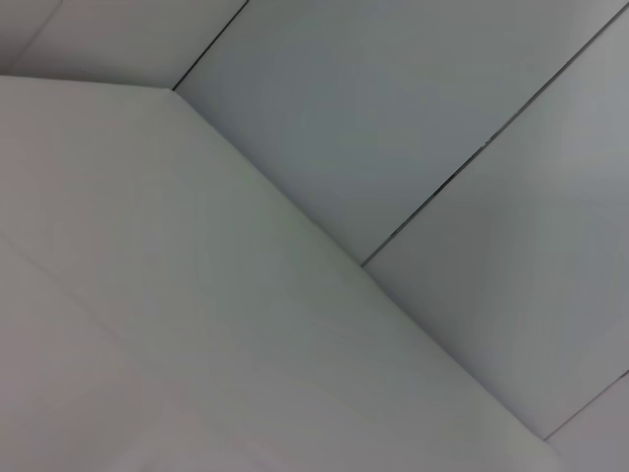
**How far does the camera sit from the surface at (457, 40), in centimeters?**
About 78.9 centimeters from the camera.

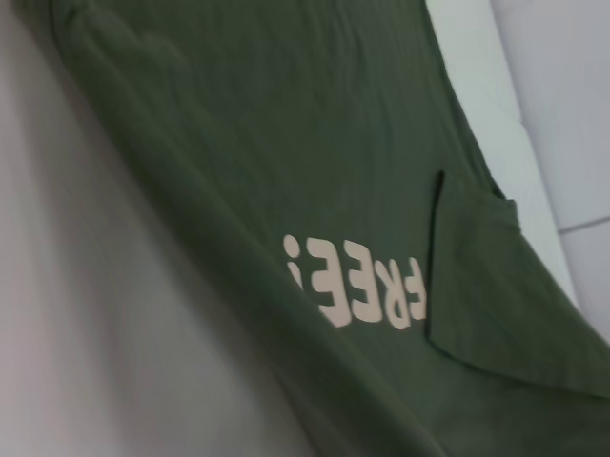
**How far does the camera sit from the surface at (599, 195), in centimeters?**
About 83.7 centimeters from the camera.

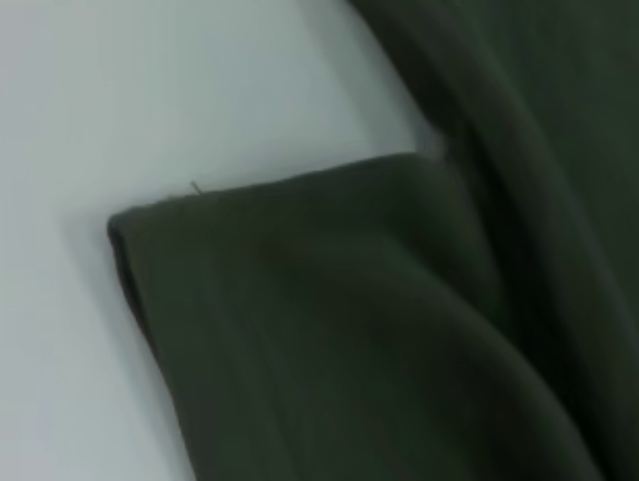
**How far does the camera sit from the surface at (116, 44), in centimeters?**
About 25.6 centimeters from the camera.

